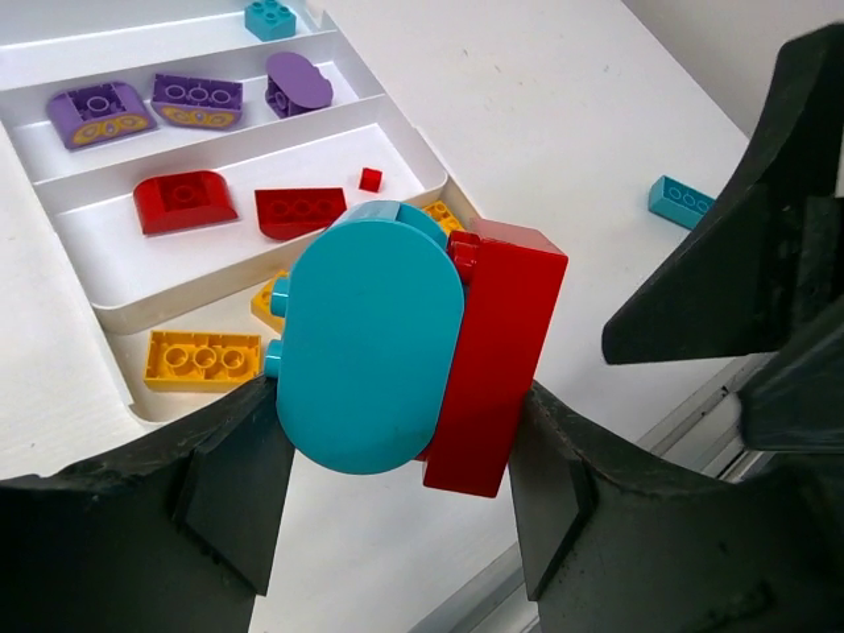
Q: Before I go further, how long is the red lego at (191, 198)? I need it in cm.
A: It's 5.7 centimeters long.
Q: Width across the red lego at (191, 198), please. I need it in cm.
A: The red lego at (191, 198): about 3.8 centimeters.
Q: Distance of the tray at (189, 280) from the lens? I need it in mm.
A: 312 millimeters.
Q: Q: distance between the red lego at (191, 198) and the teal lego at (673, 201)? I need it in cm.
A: Estimated: 42.5 centimeters.
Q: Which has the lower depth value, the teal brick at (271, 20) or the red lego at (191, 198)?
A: The red lego is nearer the lens.
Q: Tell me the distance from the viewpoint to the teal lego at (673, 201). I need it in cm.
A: Roughly 49.5 centimeters from the viewpoint.
